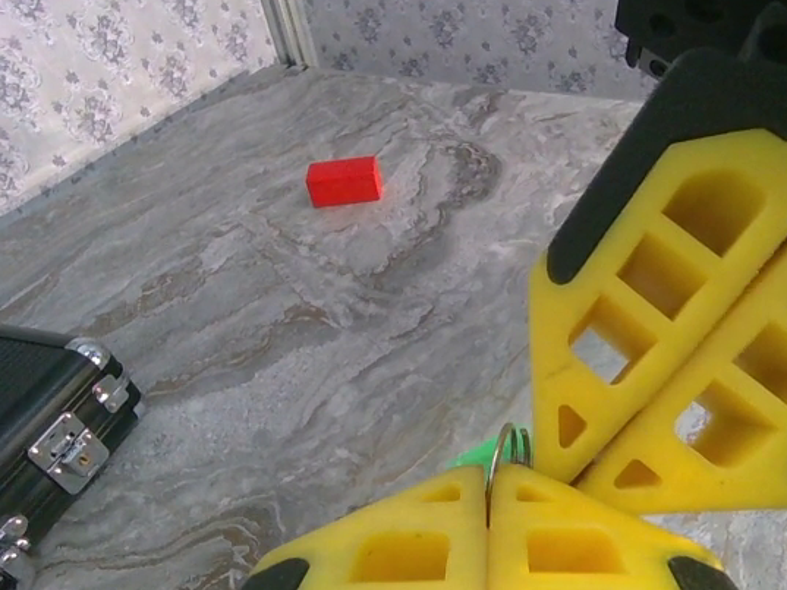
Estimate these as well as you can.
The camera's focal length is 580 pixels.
Prompt: Please tell me how long the red block is. A rough figure will do.
Response: 6 cm.

